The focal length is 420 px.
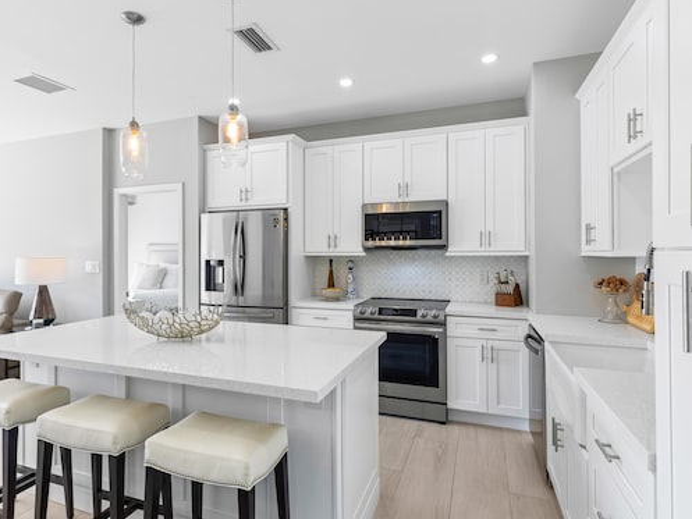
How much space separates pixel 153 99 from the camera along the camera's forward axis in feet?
12.1

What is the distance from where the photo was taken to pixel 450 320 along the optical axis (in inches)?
139

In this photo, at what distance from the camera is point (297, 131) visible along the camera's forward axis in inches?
184

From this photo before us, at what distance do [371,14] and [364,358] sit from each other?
204 cm

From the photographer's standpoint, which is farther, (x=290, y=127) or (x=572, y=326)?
(x=290, y=127)

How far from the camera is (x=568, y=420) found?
2045 mm

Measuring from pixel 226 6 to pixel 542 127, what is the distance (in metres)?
2.37

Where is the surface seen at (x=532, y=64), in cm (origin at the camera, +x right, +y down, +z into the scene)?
(139, -147, 330)

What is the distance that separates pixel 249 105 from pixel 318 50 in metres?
1.19

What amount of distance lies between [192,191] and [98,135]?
1.40 m

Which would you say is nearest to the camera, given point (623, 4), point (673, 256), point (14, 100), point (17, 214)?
point (673, 256)

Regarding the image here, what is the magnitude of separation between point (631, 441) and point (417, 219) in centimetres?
271

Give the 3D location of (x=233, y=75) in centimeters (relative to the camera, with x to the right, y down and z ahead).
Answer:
(-89, -144, 322)

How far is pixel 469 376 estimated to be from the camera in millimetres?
3475

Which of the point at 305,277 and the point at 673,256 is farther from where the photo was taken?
the point at 305,277

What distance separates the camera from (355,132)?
4435 millimetres

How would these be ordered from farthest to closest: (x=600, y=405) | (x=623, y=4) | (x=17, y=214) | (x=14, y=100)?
(x=17, y=214) > (x=14, y=100) > (x=623, y=4) > (x=600, y=405)

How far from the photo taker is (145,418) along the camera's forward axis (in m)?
1.69

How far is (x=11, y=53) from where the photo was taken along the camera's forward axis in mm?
2790

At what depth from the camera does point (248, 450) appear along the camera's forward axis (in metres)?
1.41

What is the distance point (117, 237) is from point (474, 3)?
158 inches

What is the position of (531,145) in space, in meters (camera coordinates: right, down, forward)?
(1.45, -0.91, 3.47)

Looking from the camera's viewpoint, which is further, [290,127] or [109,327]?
[290,127]
